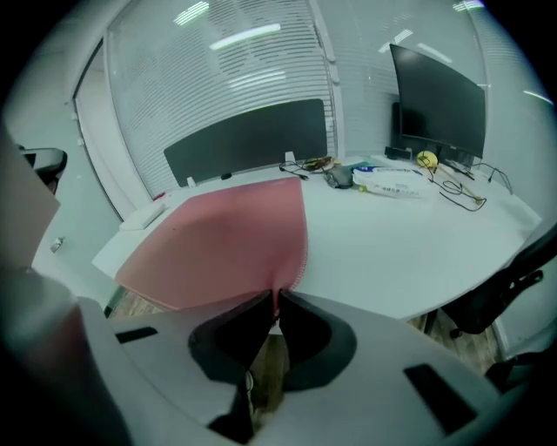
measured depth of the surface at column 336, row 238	6.9 inches
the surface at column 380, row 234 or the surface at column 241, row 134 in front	the surface at column 380, row 234
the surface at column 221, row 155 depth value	20.7 inches
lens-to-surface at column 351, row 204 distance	9.0 inches
